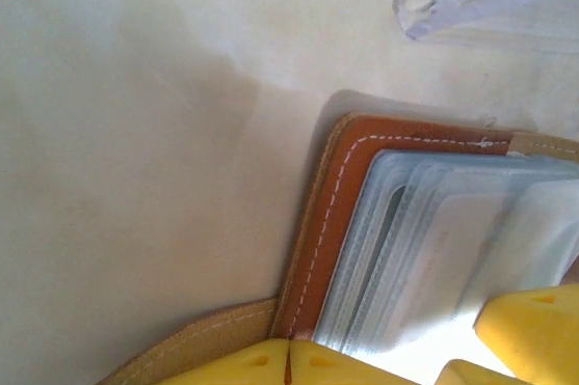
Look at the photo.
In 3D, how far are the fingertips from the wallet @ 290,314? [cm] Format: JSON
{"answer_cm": 1.4}
